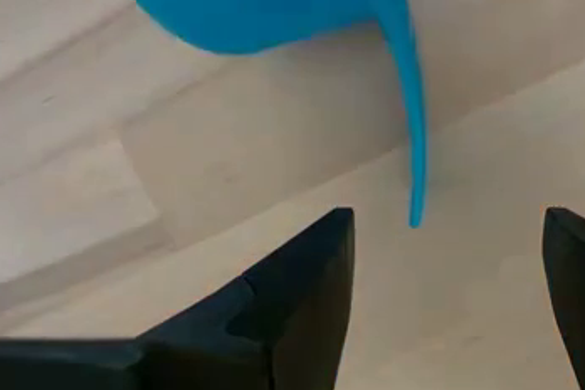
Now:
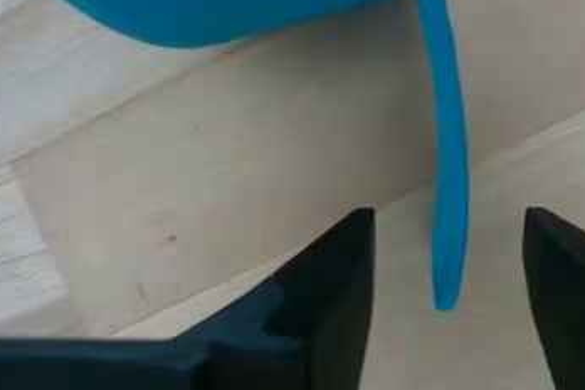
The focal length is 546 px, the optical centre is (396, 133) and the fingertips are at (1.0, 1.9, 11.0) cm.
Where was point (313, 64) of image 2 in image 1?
[320, 62]
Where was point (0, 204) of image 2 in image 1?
[110, 155]
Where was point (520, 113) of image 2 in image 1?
[476, 88]
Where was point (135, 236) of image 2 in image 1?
[202, 178]
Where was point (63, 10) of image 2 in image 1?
[145, 18]
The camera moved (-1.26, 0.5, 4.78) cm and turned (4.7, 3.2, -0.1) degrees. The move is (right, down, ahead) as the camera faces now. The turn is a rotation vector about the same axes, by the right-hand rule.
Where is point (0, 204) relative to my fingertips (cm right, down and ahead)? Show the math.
Same point in image 1: (110, 155)
Lens distortion: small
Without the rotation = (110, 155) rotated by (-4.7, -3.2, 0.1) degrees = (68, 201)
Parallax in x = 68 - 0 = 68 px
Pixels from centre = 68 - 396 = -328 px
Depth = (focal length * move right - pixels from centre * move ahead) / parallax = (546 * (-1.26) - (-328) * 4.78) / 68 = (-687.96 - (-1567.84)) / 68 = 879.88 / 68 = 12.9 cm
Right of the camera = (x - centre x) * depth / focal length = (0 - 396) * 12.9 / 546 = -9.4 cm
Down from the camera = (y - centre y) * depth / focal length = (204 - 133) * 12.9 / 546 = 1.7 cm
From the fingertips = (right, down, depth) - fingertips = (-9.4, 1.7, 12.9) - (1.0, 1.9, 11.0) = (-10.4, -0.2, 1.9) cm
Between the fingers? no
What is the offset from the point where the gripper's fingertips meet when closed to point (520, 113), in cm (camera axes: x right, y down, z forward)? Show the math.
Same point in image 1: (476, 88)
Lens distortion: small
Without the rotation = (476, 88) rotated by (-4.7, -3.2, 0.1) degrees = (445, 133)
Parallax in x = 445 - 520 = -75 px
Pixels from centre = 445 - 396 = 49 px
Depth = (focal length * move right - pixels from centre * move ahead) / parallax = (546 * (-1.26) - 49 * 4.78) / (-75) = (-687.96 - 234.22) / (-75) = -922.18 / (-75) = 12.3 cm
Right of the camera = (x - centre x) * depth / focal length = (520 - 396) * 12.3 / 546 = 2.8 cm
Down from the camera = (y - centre y) * depth / focal length = (113 - 133) * 12.3 / 546 = -0.5 cm
From the fingertips = (right, down, depth) - fingertips = (2.8, -0.5, 12.3) - (1.0, 1.9, 11.0) = (1.8, -2.4, 1.3) cm
Between the fingers? no
